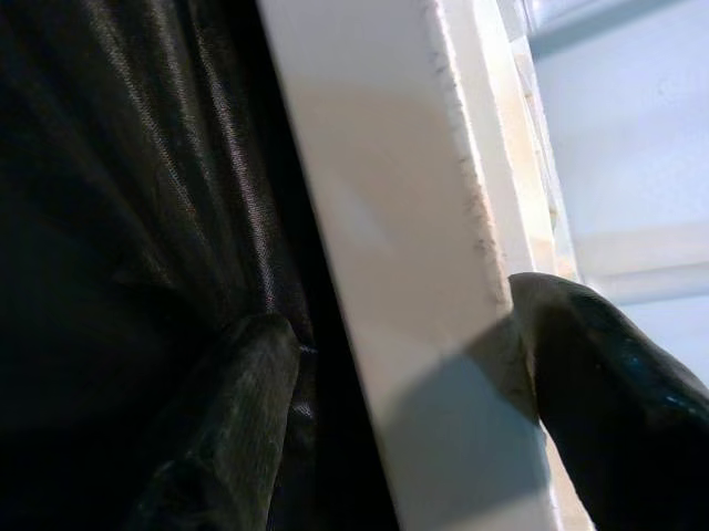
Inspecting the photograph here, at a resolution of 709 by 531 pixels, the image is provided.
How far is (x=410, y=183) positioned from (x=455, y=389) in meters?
0.039

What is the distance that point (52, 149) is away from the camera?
2.84 inches

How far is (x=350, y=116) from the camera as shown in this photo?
0.266 feet

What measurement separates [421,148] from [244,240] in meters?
0.042

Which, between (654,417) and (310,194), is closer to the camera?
(654,417)

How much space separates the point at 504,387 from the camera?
8.1 centimetres

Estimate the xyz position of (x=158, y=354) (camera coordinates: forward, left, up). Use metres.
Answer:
(0.085, 0.037, -0.018)

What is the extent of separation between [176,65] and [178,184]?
22mm

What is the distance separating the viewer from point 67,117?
0.239 ft

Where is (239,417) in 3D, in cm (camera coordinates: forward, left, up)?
(6.7, 1.7, -2.4)

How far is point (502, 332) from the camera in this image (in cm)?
8.0

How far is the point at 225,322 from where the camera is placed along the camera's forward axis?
3.67 inches

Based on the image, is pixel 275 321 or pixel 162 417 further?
pixel 275 321

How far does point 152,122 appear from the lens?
0.082 meters

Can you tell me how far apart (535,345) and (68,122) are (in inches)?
3.48

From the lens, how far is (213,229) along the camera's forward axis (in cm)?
9.1

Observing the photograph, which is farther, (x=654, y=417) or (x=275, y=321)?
(x=275, y=321)

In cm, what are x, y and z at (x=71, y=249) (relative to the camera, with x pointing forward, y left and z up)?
(7.5, 4.8, 0.2)

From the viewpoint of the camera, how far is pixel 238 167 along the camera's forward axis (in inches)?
3.71

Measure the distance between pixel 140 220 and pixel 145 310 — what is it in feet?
0.054
